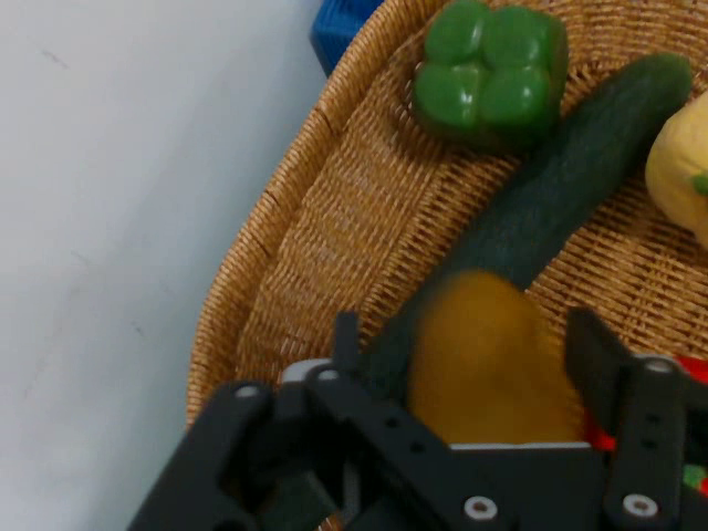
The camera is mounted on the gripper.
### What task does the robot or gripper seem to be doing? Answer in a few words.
Picking or placing produce in a basket

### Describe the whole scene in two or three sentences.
A wrist camera looks down at a round woven wicker basket on a pale surface, holding a green bell pepper, a long dark green cucumber and yellowish produce, with some red at the right edge. A black gripper reaches in from the bottom of the view, with a blurry brownish-yellow item between its fingers. A bit of a blue object shows beyond the basket's rim at the top.

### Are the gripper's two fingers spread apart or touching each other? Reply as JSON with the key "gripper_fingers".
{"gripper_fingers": "spread apart"}

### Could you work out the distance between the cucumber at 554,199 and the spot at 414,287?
about 0.080 meters

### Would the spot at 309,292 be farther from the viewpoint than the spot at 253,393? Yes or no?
yes

